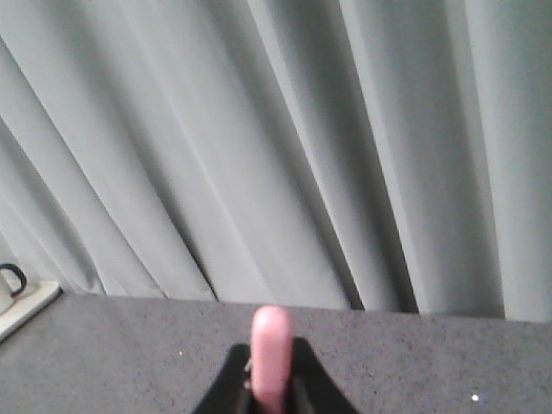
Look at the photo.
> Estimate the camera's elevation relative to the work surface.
About 358 millimetres
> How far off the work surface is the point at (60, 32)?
About 370 millimetres
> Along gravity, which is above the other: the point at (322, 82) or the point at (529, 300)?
The point at (322, 82)
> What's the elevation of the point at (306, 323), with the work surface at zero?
About 0 millimetres
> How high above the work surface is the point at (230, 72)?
About 286 millimetres
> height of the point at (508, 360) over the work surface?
About 0 millimetres
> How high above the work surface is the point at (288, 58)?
About 285 millimetres
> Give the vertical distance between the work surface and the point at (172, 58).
About 313 millimetres
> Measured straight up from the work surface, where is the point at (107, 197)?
About 179 millimetres
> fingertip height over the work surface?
About 279 millimetres
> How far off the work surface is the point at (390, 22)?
About 288 millimetres
